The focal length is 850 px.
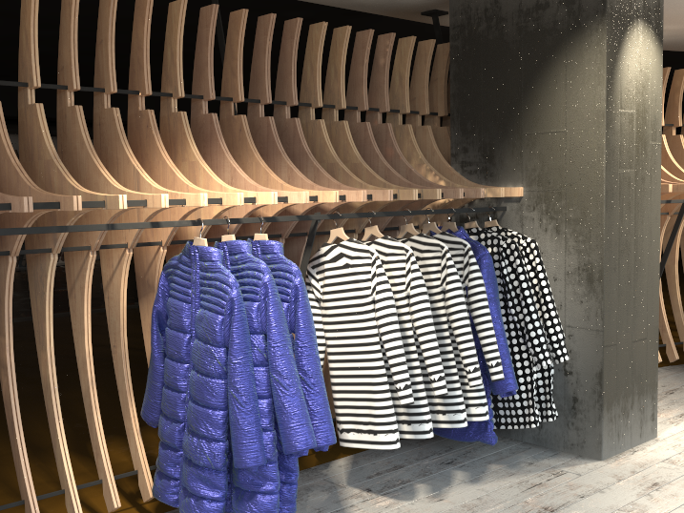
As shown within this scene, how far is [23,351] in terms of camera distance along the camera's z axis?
8.67 m

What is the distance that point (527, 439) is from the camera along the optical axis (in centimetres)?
511

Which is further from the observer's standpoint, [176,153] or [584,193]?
[584,193]

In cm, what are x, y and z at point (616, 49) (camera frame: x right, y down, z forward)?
(151, -114, 462)

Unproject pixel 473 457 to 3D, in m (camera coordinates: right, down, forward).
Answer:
(0.76, 1.16, 4.86)

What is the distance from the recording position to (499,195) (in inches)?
192

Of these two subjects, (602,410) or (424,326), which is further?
(602,410)

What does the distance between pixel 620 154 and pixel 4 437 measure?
425cm

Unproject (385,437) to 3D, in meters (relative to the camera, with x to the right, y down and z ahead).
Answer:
(0.21, 0.86, 4.01)

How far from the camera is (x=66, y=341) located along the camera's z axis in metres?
9.18

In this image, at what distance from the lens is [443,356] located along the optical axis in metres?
4.36

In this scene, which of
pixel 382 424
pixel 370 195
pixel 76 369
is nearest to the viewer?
pixel 382 424

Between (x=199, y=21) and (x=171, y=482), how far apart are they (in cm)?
232

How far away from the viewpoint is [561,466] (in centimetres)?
465

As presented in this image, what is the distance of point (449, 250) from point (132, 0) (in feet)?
10.1

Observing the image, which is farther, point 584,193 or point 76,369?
point 76,369

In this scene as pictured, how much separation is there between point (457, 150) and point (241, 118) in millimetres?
1519

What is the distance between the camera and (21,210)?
10.1 ft

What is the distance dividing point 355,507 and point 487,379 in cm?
105

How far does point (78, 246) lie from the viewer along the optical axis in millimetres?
4013

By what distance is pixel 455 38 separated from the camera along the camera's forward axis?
532 cm

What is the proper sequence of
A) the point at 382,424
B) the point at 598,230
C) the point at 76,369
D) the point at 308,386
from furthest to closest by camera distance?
the point at 76,369
the point at 598,230
the point at 382,424
the point at 308,386

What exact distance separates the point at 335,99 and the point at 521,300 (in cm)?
163
